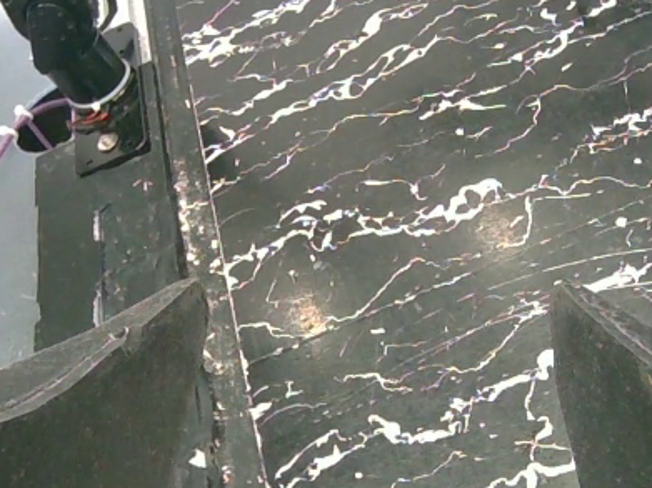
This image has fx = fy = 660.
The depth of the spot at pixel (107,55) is 0.599 m.
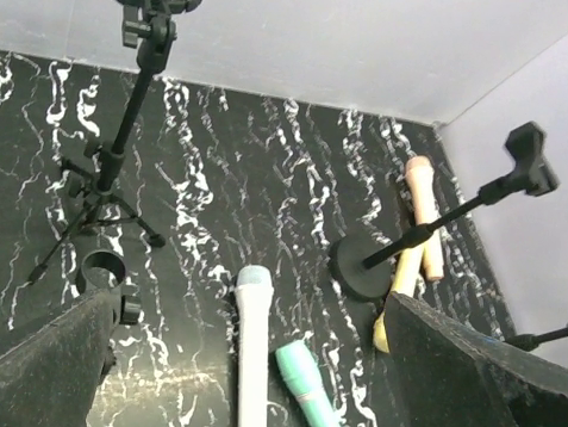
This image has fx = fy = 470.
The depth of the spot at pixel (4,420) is 0.081 m.
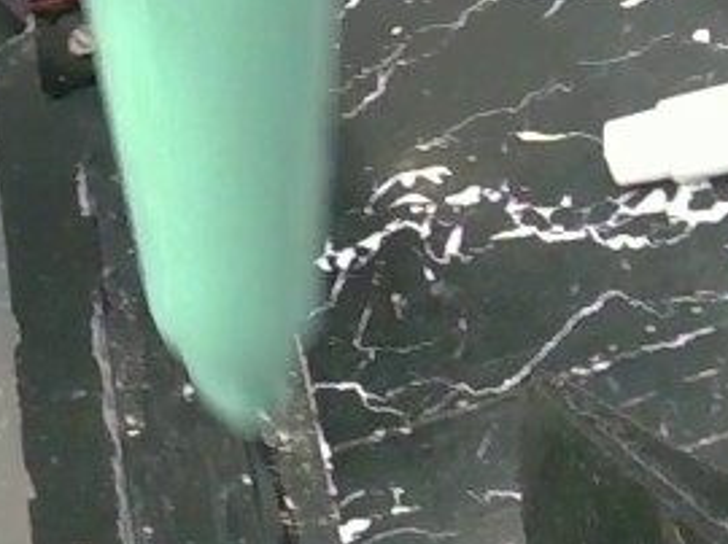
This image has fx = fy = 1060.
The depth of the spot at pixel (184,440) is 0.473 m.
